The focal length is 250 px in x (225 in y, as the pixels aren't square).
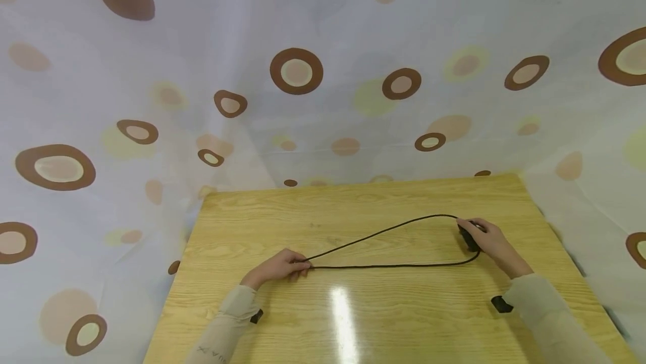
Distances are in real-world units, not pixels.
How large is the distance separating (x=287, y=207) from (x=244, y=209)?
14.3 centimetres

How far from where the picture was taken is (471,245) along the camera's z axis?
1.862ft

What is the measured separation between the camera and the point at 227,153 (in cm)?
68.9

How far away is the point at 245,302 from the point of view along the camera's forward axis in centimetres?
49.5

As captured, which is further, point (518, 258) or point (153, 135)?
point (153, 135)

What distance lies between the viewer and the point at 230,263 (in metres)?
0.697

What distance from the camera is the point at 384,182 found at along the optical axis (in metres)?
0.791

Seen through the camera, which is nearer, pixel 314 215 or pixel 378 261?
pixel 378 261

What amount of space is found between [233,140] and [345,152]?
29.9cm

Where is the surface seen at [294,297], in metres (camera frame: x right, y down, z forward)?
(-0.056, 0.313, 0.620)

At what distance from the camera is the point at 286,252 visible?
1.964 feet

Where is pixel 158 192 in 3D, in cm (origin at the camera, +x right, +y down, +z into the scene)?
(-41.4, 2.6, 65.4)

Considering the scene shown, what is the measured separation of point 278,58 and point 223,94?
0.452 ft

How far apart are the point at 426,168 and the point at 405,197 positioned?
0.113 metres

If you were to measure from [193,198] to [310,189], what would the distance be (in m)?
0.373

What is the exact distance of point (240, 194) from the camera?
85.0 cm

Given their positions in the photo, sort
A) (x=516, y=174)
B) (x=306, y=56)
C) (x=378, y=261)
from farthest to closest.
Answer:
(x=516, y=174), (x=378, y=261), (x=306, y=56)

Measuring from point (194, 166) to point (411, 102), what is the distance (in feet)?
1.951

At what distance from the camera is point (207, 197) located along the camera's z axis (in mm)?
860

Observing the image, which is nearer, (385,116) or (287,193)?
(385,116)

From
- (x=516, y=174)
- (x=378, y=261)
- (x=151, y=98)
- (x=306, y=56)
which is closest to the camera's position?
(x=306, y=56)

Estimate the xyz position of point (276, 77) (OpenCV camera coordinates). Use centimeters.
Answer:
(-7.9, -22.9, 49.0)

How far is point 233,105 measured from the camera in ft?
1.727
